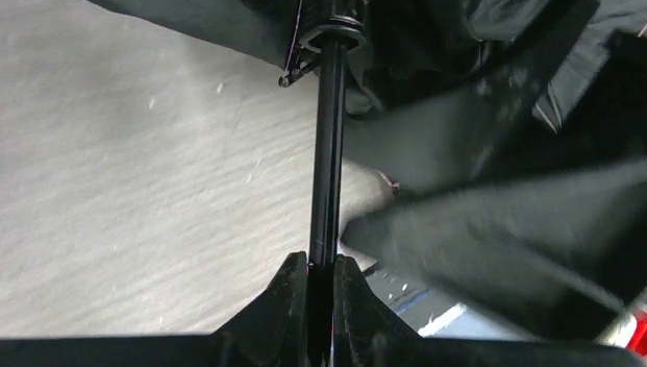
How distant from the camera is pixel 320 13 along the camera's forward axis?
0.420ft

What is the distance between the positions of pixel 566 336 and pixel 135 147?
19.6cm

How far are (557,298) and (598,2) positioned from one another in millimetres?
122

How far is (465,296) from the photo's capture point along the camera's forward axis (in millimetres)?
134

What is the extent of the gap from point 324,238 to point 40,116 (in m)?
0.14

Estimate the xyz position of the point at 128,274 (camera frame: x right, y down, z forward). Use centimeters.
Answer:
(-10.6, 5.0, 24.2)

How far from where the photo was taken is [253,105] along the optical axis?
0.25m

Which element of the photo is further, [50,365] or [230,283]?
[230,283]

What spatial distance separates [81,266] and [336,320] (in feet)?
0.61

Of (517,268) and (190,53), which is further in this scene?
(190,53)

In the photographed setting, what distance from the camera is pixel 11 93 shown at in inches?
7.17

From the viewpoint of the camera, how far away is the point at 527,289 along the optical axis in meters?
0.13

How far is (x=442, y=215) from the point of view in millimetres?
124

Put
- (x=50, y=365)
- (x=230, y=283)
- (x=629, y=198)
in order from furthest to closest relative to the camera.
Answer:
(x=230, y=283) → (x=629, y=198) → (x=50, y=365)

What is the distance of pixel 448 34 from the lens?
198 mm

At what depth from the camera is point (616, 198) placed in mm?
119

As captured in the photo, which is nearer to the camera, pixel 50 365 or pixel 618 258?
pixel 50 365

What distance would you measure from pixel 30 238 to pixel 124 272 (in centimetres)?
5.0

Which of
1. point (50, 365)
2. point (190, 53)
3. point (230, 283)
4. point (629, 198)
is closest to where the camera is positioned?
point (50, 365)

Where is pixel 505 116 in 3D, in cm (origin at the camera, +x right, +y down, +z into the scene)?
(7.8, -2.9, 19.3)

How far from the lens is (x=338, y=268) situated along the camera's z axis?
0.409 feet

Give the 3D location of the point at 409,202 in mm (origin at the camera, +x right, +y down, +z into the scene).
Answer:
(24, 5, 125)

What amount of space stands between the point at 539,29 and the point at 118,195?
20.5cm
